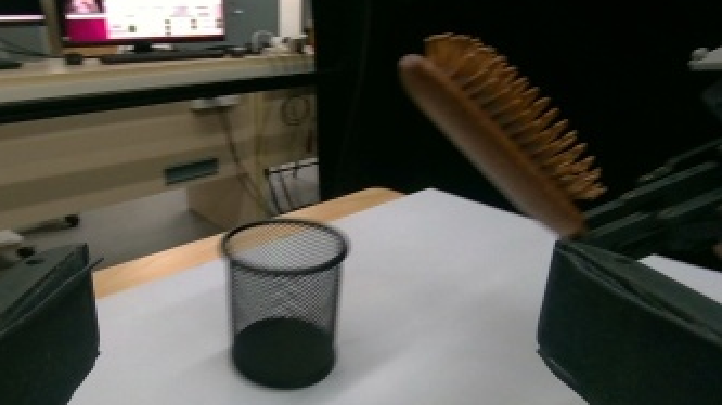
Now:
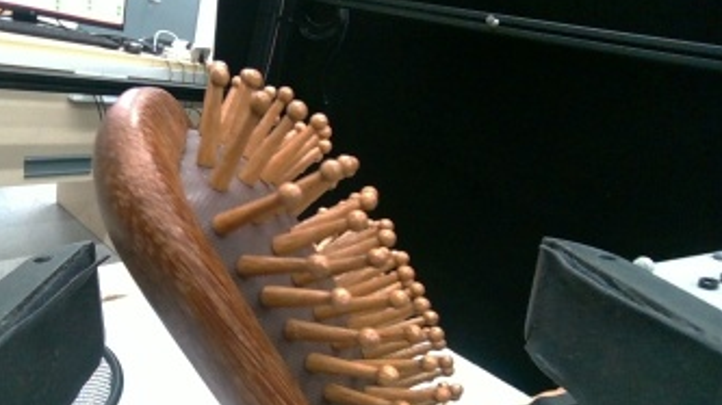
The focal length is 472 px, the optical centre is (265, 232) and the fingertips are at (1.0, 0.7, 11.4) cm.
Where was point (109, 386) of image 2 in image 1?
[338, 246]
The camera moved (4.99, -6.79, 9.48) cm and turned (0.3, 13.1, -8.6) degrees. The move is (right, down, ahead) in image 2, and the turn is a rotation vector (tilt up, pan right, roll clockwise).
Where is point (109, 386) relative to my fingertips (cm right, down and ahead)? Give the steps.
Match in image 1: (338, 246)
Lens distortion: small
With the camera's turn undone = (338, 246) rotated by (-0.3, -13.1, 8.6) degrees = (227, 251)
Shift in y = 251 - 386 = -135 px
Pixels from centre = 251 - 232 = 19 px
Depth = (focal length * move down - pixels from centre * move ahead) / shift = (472 * (-6.79) - 19 * 9.48) / (-135) = (-3204.88 - 180.12) / (-135) = -3385 / (-135) = 25.1 cm
Right of the camera = (x - centre x) * depth / focal length = (109 - 265) * 25.1 / 472 = -8.3 cm
Down from the camera = (y - centre y) * depth / focal length = (386 - 232) * 25.1 / 472 = 8.2 cm
From the fingertips = (right, down, depth) - fingertips = (-8.3, 8.2, 25.1) - (1.0, 0.7, 11.4) = (-9.3, 7.5, 13.7) cm
If I closed now, would that point be between the fingertips? no
